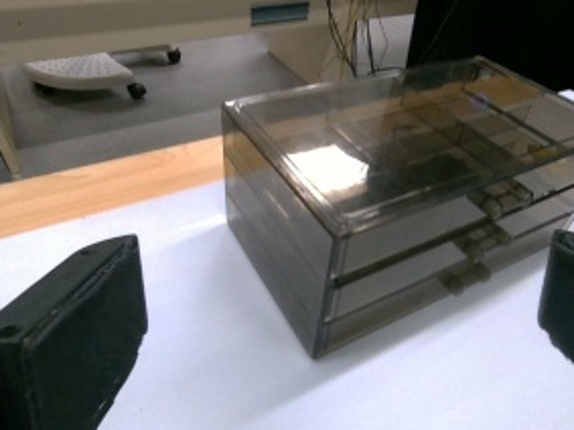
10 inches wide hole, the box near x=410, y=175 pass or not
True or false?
True
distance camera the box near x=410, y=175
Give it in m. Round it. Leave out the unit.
0.23
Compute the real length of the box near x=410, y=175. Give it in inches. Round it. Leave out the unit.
10
